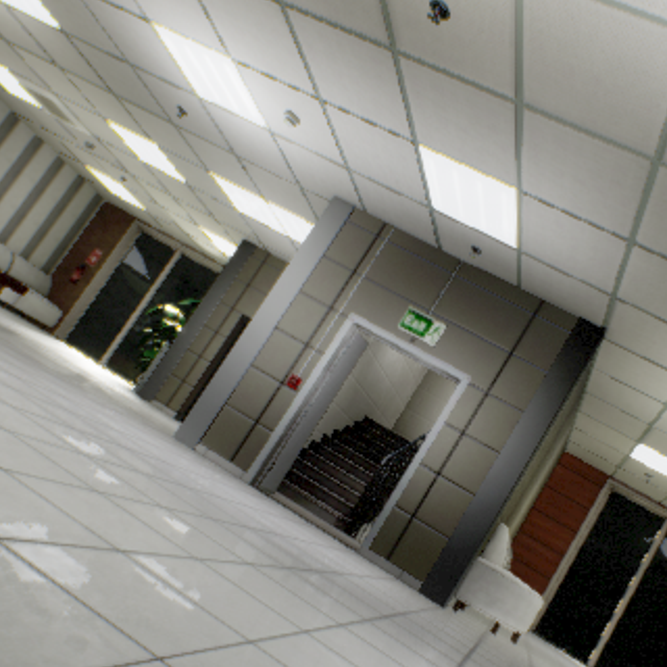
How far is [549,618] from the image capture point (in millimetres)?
11304

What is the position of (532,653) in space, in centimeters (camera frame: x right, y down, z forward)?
(224, 362, 686)

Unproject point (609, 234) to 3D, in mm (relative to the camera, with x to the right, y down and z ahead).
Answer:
(2208, -774, 5210)

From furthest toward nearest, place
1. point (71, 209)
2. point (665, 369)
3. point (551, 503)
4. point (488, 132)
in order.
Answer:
point (71, 209), point (551, 503), point (665, 369), point (488, 132)

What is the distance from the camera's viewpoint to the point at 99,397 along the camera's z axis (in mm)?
7146

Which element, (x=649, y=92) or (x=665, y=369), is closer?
(x=649, y=92)

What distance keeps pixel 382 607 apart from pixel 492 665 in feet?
3.14

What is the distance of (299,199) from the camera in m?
8.96

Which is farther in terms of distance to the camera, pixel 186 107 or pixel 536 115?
pixel 186 107

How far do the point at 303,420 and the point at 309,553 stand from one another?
3124 millimetres

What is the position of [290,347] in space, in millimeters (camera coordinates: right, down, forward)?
(-426, 196, 7583)

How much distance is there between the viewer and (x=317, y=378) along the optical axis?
24.1 ft

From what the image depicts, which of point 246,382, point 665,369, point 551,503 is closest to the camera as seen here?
point 665,369

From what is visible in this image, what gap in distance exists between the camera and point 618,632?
1088 cm

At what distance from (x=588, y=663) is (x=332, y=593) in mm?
9816

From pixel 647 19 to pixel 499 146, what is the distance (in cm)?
177

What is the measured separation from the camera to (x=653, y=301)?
5.62 m

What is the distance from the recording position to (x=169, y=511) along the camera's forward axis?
3124mm

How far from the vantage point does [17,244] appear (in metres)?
15.8

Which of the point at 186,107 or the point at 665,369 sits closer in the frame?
the point at 665,369

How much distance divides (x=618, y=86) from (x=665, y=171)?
684 millimetres

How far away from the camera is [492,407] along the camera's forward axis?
671cm

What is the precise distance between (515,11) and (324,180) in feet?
13.3
